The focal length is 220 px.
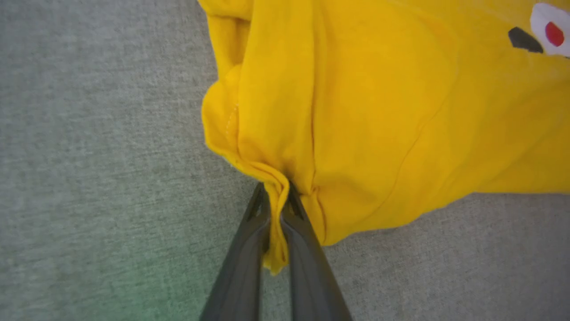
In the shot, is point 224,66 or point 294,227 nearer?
point 294,227

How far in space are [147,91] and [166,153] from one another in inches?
1.09

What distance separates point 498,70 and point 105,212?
8.01 inches

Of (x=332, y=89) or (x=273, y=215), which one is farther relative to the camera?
(x=332, y=89)

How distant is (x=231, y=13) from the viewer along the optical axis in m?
0.094

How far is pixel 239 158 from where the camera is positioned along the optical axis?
3.33 inches

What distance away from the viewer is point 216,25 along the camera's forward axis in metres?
0.095

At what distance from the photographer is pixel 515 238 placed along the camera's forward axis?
12.4 cm

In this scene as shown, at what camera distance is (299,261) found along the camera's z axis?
0.205 ft

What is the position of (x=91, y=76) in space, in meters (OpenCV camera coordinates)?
(-0.079, -0.032, 0.087)

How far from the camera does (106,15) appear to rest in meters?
0.094

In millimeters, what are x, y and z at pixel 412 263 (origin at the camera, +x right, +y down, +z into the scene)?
(63, 54, 107)

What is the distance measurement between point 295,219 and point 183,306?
2.20 inches

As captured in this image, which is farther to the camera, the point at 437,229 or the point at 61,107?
the point at 437,229

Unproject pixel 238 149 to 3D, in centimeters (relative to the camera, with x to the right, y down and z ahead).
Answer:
(-1.8, -0.2, 8.6)

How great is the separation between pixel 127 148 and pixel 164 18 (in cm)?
6.1

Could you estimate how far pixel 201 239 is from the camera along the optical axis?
8.6cm

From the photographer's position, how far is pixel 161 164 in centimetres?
8.7

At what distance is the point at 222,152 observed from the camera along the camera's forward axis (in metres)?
0.083

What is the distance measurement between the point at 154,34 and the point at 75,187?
70 millimetres

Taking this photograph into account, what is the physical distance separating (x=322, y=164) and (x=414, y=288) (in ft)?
0.266
